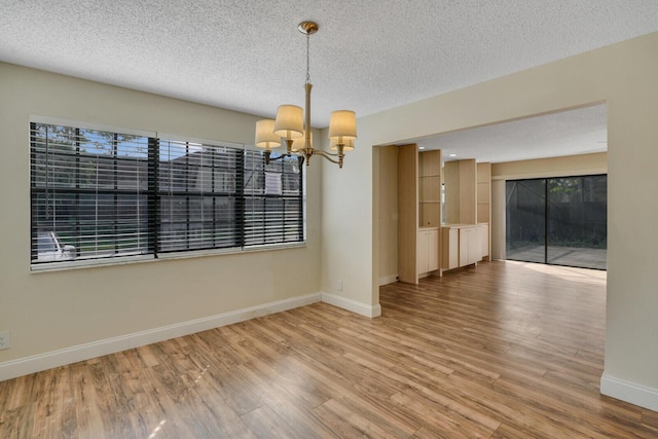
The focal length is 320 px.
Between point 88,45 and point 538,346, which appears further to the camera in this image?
point 538,346

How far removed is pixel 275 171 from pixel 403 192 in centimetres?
262

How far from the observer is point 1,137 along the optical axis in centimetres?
255

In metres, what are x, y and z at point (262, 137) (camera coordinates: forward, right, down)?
(2.31, -0.48, -0.59)

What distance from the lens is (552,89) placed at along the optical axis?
99.8 inches

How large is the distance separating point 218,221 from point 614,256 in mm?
3639

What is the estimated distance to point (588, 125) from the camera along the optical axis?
441 centimetres

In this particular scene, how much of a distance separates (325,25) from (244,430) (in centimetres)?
259

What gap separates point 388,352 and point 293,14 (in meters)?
2.83

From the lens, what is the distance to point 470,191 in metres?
7.48

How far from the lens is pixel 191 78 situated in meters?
2.90

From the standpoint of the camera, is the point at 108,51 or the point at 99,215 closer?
the point at 108,51

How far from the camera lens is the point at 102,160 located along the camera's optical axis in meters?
3.00

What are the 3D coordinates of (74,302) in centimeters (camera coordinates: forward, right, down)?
(286, -227, 74)

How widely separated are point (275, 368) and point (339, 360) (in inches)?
22.7

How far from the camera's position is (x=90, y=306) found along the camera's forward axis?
9.63 feet

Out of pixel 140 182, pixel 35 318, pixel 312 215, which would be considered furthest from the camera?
pixel 312 215

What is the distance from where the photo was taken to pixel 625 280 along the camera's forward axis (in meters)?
2.27

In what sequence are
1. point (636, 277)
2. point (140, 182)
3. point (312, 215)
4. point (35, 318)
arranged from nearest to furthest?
1. point (636, 277)
2. point (35, 318)
3. point (140, 182)
4. point (312, 215)

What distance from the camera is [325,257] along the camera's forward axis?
463 centimetres

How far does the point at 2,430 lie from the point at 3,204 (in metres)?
1.64

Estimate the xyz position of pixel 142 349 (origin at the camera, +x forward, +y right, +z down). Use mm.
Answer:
(3141, -1824, 1266)
